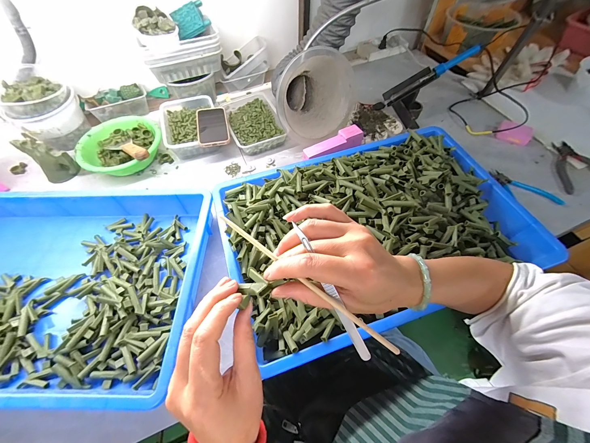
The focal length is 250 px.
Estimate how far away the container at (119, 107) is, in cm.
76.0
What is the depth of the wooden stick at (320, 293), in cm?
21.7
